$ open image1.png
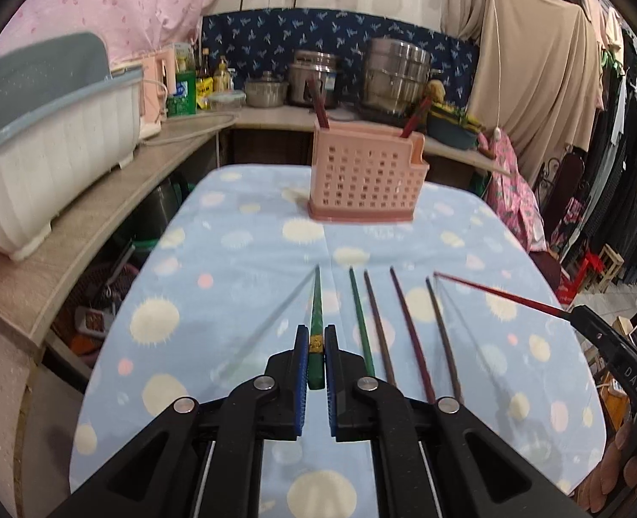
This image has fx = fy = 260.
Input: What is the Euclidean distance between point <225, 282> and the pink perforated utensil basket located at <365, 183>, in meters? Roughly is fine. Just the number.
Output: 0.24
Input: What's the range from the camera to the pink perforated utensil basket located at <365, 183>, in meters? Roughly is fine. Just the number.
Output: 0.38
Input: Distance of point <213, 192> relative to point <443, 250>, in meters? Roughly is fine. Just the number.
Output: 0.42
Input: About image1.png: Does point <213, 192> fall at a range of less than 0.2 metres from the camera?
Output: no
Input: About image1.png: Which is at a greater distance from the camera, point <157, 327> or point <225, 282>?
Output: point <225, 282>
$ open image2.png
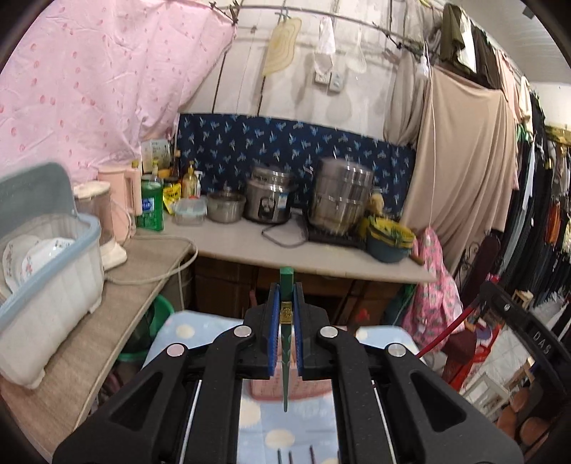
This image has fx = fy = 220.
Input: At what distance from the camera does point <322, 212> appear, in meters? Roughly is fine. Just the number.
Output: 0.96
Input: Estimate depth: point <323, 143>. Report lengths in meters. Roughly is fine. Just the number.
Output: 1.15
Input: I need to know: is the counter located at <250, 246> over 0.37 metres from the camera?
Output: yes
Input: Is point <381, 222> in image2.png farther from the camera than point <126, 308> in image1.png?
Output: yes
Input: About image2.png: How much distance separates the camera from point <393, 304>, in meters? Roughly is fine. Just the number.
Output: 1.05
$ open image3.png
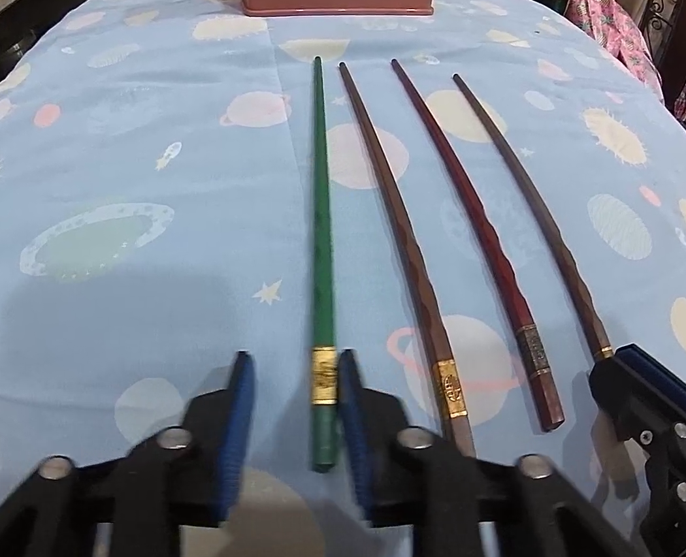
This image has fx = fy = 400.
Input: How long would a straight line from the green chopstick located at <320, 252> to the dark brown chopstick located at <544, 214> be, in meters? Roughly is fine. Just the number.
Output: 0.12
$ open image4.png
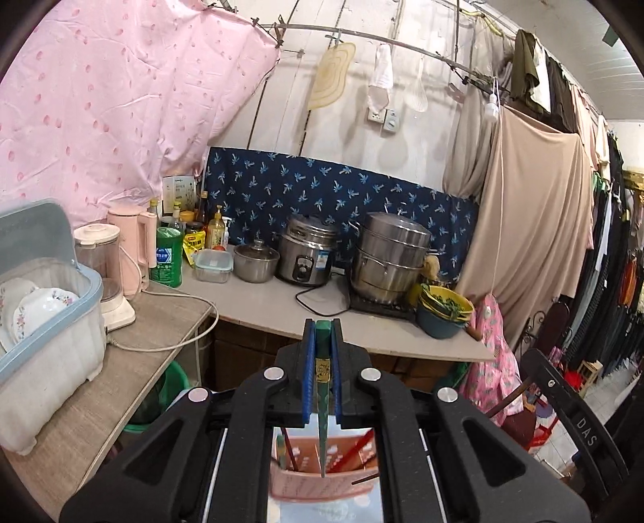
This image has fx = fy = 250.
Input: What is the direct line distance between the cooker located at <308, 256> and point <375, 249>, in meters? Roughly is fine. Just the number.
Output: 0.26
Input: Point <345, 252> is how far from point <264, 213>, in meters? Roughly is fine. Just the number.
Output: 0.46
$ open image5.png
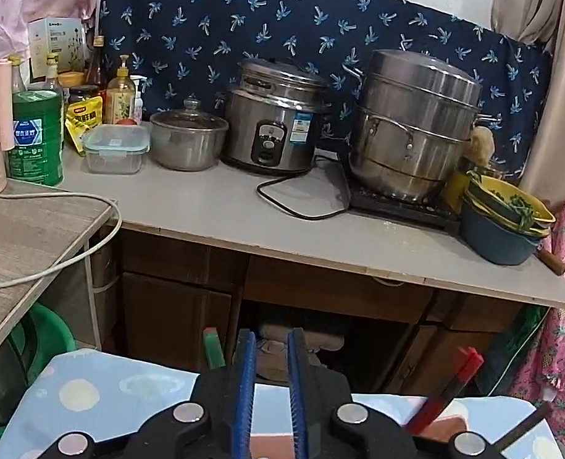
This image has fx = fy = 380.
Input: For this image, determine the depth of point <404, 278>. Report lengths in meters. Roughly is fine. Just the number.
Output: 0.66
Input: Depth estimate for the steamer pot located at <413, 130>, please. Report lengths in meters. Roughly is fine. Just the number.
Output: 0.75
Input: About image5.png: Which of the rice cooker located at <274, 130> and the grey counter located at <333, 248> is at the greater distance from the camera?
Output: rice cooker
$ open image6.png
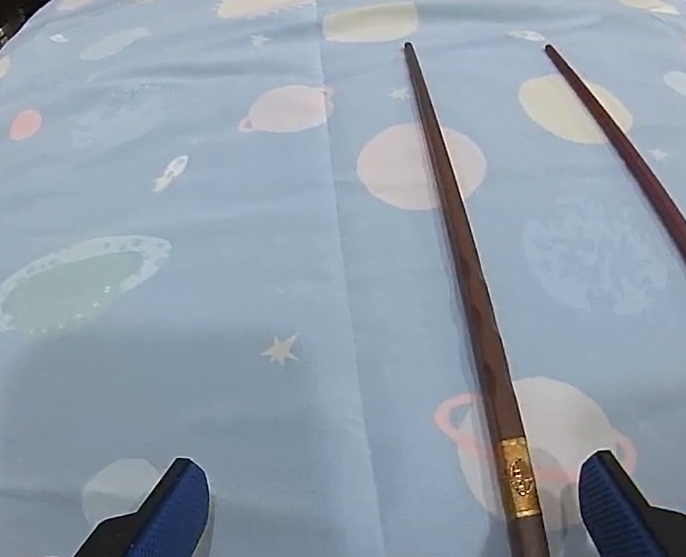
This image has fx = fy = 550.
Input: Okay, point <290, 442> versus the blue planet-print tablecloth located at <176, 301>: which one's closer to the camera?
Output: point <290, 442>
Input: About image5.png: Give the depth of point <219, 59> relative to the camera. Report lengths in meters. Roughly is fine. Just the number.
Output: 1.05
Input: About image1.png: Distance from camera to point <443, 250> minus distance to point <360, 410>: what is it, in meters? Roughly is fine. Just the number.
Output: 0.32
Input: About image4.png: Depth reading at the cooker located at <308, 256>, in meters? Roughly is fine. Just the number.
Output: 0.96
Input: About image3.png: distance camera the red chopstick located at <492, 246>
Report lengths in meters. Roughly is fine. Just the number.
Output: 0.16
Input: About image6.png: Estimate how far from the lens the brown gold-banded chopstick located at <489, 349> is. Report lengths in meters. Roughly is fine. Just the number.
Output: 0.14
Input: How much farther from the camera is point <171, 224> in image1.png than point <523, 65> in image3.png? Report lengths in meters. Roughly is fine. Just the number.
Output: 0.09
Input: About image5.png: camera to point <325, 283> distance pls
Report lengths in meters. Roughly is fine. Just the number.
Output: 0.77
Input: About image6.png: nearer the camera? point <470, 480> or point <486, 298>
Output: point <470, 480>
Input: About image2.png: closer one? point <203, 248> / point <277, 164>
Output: point <203, 248>
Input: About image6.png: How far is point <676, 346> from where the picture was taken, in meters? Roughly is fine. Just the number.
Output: 0.14
